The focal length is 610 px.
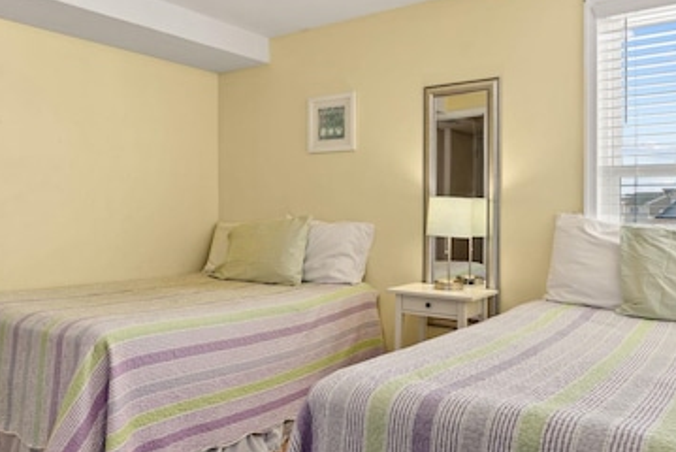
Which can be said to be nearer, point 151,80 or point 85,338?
point 85,338

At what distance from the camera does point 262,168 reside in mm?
4225

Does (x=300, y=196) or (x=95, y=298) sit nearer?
(x=95, y=298)

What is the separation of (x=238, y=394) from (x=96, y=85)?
210 centimetres

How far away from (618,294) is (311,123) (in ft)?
6.89

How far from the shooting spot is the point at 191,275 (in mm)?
3975

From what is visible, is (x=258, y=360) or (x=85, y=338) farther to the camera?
(x=258, y=360)

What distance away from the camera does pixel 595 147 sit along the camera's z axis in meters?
3.00

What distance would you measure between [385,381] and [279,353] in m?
1.45

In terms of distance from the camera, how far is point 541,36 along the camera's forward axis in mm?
3129

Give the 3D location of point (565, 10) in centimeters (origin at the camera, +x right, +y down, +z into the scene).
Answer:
(112, -107, 305)

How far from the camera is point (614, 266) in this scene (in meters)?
2.72

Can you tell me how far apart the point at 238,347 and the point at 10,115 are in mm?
1806

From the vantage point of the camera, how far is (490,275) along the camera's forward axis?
3338 millimetres

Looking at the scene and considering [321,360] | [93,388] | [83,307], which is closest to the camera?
[93,388]

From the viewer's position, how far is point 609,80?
301 cm

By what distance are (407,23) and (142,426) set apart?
8.49ft

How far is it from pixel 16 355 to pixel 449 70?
8.44 feet

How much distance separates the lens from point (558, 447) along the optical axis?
3.99 feet

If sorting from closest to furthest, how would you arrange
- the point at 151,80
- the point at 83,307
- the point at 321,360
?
the point at 83,307, the point at 321,360, the point at 151,80

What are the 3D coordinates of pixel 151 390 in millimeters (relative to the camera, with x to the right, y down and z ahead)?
(-701, 615, 2290)

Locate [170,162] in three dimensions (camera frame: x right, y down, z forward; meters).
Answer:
(-1.14, -0.43, 4.08)

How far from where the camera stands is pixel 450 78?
3.43 metres
